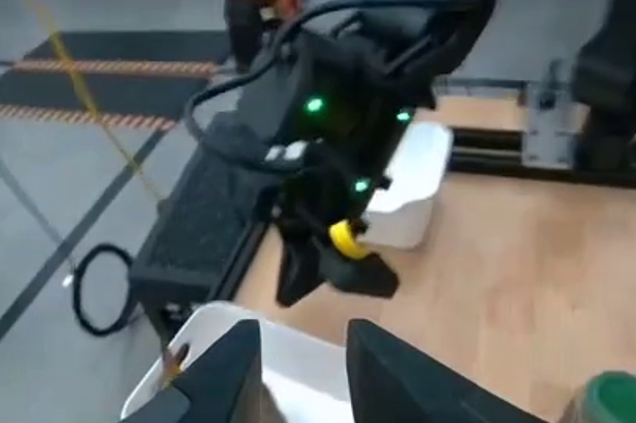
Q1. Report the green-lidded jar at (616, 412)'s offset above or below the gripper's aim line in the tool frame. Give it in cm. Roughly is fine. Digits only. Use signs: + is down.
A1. 14

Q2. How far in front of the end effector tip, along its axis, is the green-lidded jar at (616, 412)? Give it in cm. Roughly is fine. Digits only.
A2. 17

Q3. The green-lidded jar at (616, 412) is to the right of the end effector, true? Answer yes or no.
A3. yes

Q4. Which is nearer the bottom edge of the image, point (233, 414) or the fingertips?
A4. point (233, 414)

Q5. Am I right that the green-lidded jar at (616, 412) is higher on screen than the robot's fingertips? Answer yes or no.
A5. no

